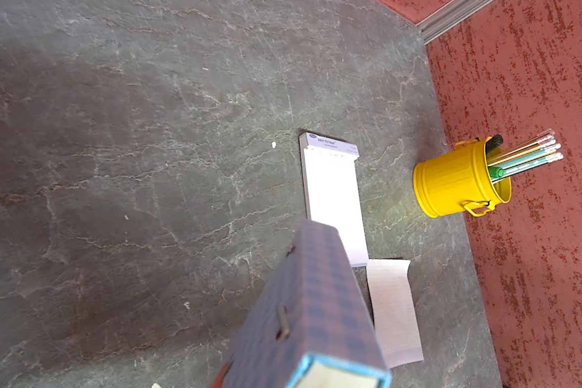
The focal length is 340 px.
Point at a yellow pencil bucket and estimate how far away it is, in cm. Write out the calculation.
Pixel: (452, 178)
Endpoints: (420, 205), (488, 169)
Apparent size = sqrt((488 - 420)^2 + (205 - 169)^2) = 77 px
True size: about 11.3 cm
Distance = focal length * true size / apparent size = 340 * 11.3 / 77 = 49.9 cm
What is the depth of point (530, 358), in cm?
64.4
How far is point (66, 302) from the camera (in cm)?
22.3
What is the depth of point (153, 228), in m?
0.269
